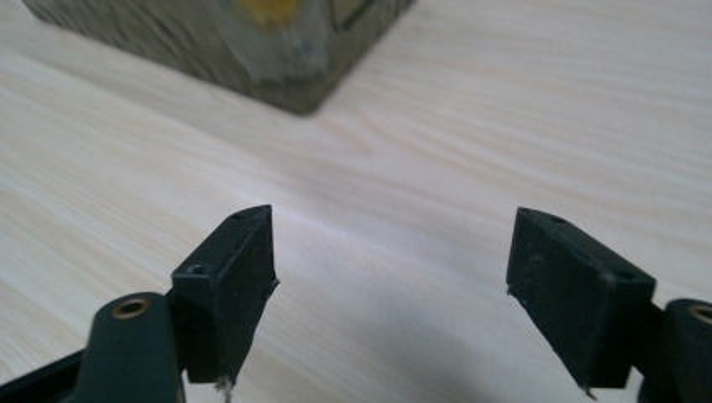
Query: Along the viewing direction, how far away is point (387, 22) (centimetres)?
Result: 23.9cm, roughly.
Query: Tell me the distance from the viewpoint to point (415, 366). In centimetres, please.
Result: Looks like 12.9cm.
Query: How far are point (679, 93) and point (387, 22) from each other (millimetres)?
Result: Around 172mm, point to point.
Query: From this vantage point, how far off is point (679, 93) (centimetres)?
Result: The depth is 19.9cm.
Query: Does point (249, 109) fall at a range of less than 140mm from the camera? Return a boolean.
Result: False
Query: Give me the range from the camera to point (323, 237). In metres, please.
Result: About 0.161m.
